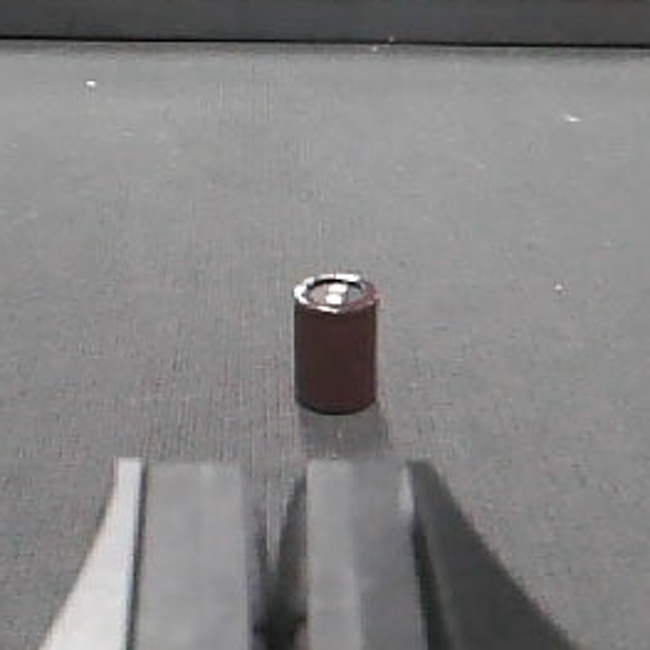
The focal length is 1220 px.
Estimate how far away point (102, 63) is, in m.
0.823
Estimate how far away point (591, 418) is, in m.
0.427
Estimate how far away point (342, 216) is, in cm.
58.7
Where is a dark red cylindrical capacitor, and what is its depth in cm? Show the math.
Pixel: (339, 342)
Edges: (336, 275), (336, 413)
Size in pixels = 413 - 275 = 138 px
Physical size: about 4.8 cm
Distance from the camera = focal length * physical size / size in pixels = 1220 * 4.8 / 138 = 42.4 cm
